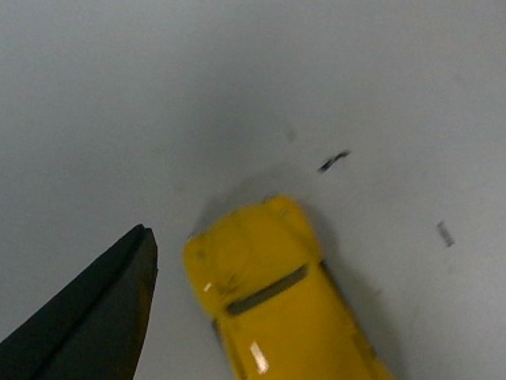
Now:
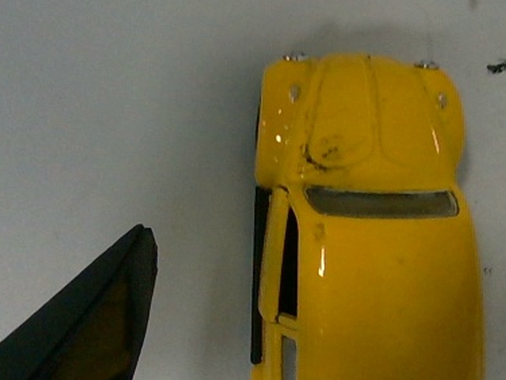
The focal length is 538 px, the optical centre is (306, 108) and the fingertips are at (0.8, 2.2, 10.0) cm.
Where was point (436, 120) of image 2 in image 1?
[285, 226]
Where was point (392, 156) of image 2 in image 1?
[265, 263]
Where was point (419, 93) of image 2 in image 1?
[269, 217]
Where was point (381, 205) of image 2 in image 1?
[268, 293]
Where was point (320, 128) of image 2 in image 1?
[222, 269]
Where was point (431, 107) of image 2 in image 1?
[279, 220]
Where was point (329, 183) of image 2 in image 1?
[237, 297]
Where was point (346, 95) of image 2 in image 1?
[228, 241]
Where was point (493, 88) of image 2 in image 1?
[328, 179]
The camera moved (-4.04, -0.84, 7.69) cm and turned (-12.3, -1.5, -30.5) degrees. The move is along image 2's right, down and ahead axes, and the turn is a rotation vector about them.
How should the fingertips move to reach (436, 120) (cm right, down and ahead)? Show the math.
In image 1: (285, 226)
Lens distortion: small
With the camera's turn undone = (285, 226) rotated by (12.3, 1.5, 30.5) degrees = (273, 91)
Shift in x = 273 - 436 = -163 px
Pixels from centre = 273 - 306 = -33 px
Depth = (focal length * move right - pixels from centre * move ahead) / shift = (538 * (-4.04) - (-33) * 7.69) / (-163) = (-2173.52 - (-253.77)) / (-163) = -1919.75 / (-163) = 11.8 cm
Right of the camera = (x - centre x) * depth / focal length = (436 - 306) * 11.8 / 538 = 2.9 cm
Down from the camera = (y - centre y) * depth / focal length = (120 - 108) * 11.8 / 538 = 0.3 cm
From the fingertips = (right, down, depth) - fingertips = (2.9, 0.3, 11.8) - (0.8, 2.2, 10.0) = (2.1, -1.9, 1.8) cm
If I closed now, would that point be between the fingertips? no
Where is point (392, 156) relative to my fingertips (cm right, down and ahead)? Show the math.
In image 1: (265, 263)
Lens distortion: small
With the camera's turn undone = (265, 263) rotated by (12.3, 1.5, 30.5) degrees = (239, 112)
Shift in x = 239 - 392 = -153 px
Pixels from centre = 239 - 306 = -67 px
Depth = (focal length * move right - pixels from centre * move ahead) / shift = (538 * (-4.04) - (-67) * 7.69) / (-153) = (-2173.52 - (-515.23)) / (-153) = -1658.29 / (-153) = 10.8 cm
Right of the camera = (x - centre x) * depth / focal length = (392 - 306) * 10.8 / 538 = 1.7 cm
Down from the camera = (y - centre y) * depth / focal length = (156 - 108) * 10.8 / 538 = 1.0 cm
From the fingertips = (right, down, depth) - fingertips = (1.7, 1.0, 10.8) - (0.8, 2.2, 10.0) = (0.9, -1.2, 0.8) cm
If I closed now, would that point be between the fingertips? maybe
